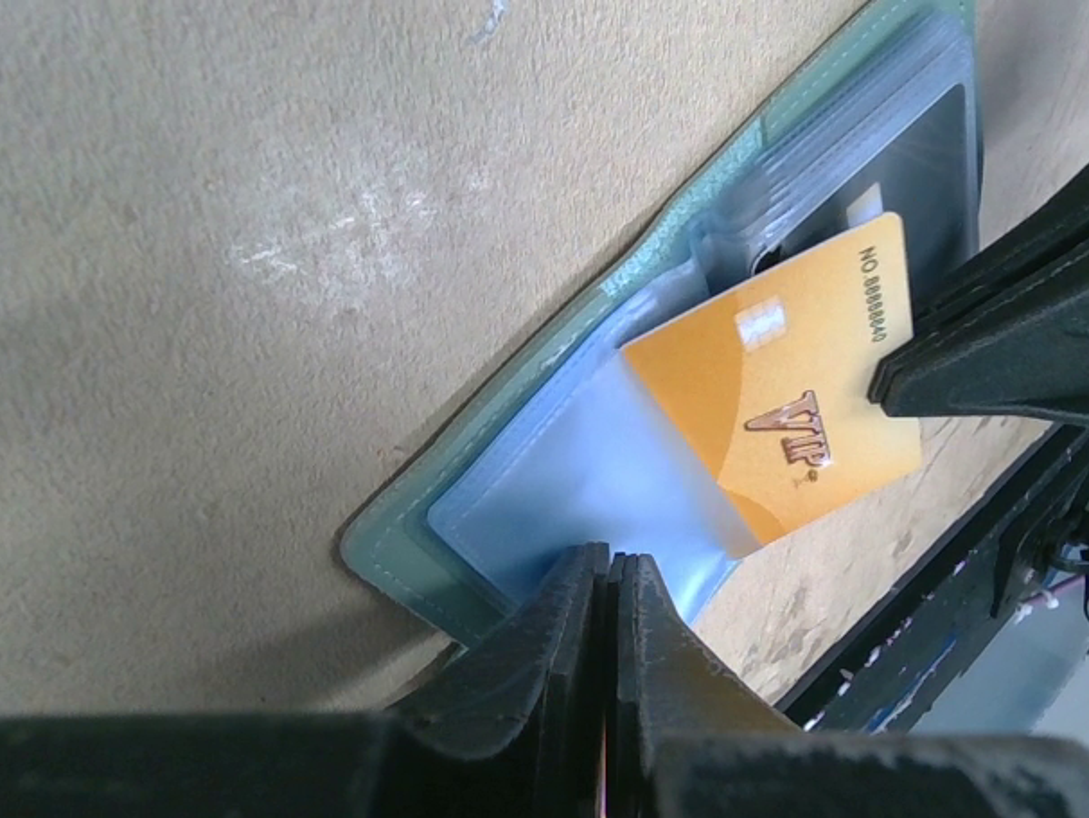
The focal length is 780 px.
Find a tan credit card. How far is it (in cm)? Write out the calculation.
Location: (753, 369)
Edge pixels: (690, 445), (911, 335)
Span in pixels = sqrt((911 - 690)**2 + (445 - 335)**2) = 247 px
Physical span ~ 4.9 cm
Distance from the camera = focal length * physical span / span in pixels = 780 * 4.9 / 247 = 15.5 cm
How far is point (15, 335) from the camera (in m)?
0.078
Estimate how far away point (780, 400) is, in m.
0.150
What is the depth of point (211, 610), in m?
0.107
